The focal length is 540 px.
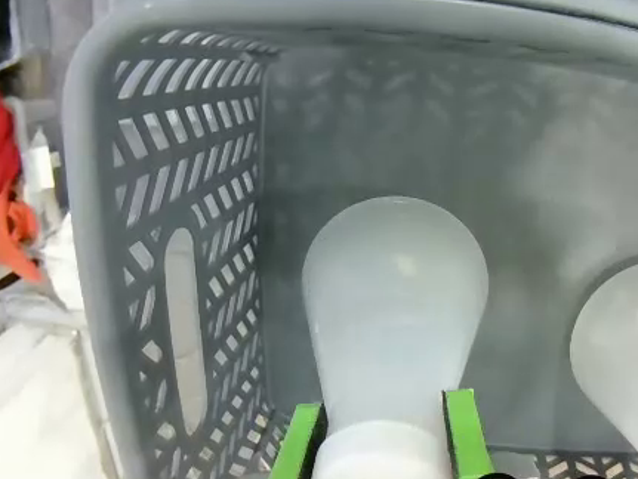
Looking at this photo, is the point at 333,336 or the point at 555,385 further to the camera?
the point at 555,385

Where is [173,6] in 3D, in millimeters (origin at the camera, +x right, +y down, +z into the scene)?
(-32, -51, 107)

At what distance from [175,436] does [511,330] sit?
0.164 metres

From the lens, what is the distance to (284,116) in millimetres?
236

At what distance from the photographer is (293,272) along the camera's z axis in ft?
0.854

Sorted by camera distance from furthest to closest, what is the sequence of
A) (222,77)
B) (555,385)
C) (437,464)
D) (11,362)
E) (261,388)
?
(11,362) → (261,388) → (555,385) → (222,77) → (437,464)

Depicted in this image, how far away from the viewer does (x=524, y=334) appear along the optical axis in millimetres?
249

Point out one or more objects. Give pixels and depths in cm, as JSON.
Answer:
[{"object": "translucent white conical flask", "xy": [394, 303], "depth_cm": 17.3}]

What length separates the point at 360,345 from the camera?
0.525 feet

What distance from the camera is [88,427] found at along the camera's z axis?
1.483 metres

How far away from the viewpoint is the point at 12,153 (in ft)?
3.593

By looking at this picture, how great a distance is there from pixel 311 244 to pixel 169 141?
105 millimetres

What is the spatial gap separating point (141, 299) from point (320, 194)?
0.110m

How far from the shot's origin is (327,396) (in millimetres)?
153

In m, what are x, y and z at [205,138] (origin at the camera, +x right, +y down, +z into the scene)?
(-0.041, -0.037, 0.188)

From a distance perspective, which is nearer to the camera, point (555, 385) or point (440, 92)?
point (440, 92)

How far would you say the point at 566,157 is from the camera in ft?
0.712

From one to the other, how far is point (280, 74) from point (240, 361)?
0.438ft
